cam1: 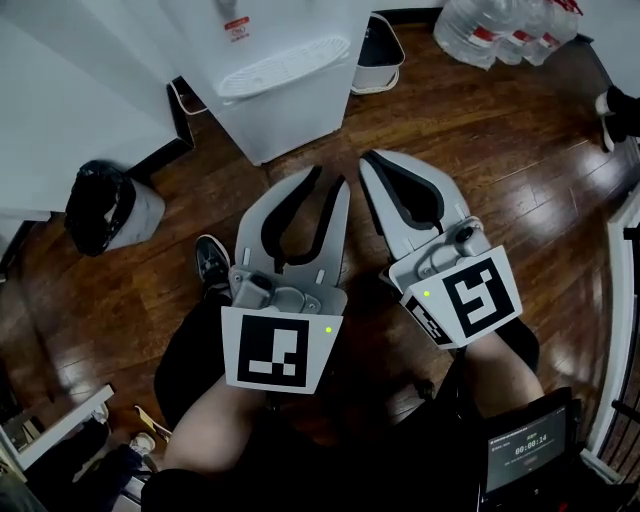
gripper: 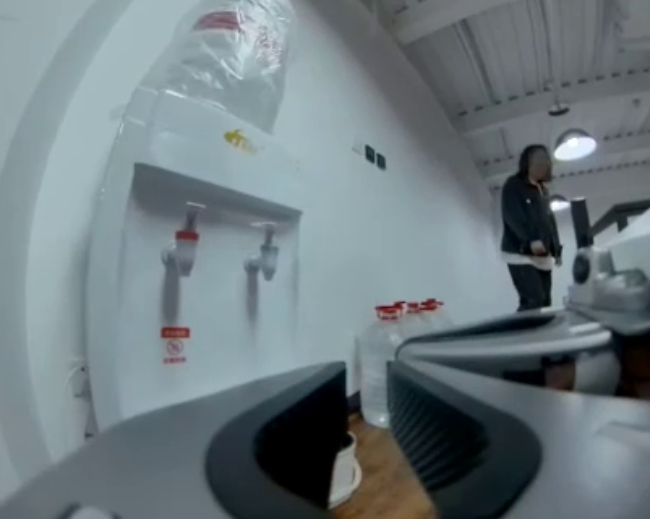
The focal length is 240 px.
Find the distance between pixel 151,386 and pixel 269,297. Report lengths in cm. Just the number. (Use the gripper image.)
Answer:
19.3
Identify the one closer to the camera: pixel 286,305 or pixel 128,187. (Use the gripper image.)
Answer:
pixel 128,187
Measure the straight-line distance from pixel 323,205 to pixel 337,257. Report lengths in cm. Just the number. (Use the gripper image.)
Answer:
23.2
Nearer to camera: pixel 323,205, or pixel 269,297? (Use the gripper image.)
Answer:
pixel 269,297
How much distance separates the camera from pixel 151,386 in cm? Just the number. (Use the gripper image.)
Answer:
23.1
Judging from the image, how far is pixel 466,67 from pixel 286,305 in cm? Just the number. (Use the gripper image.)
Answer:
293.4
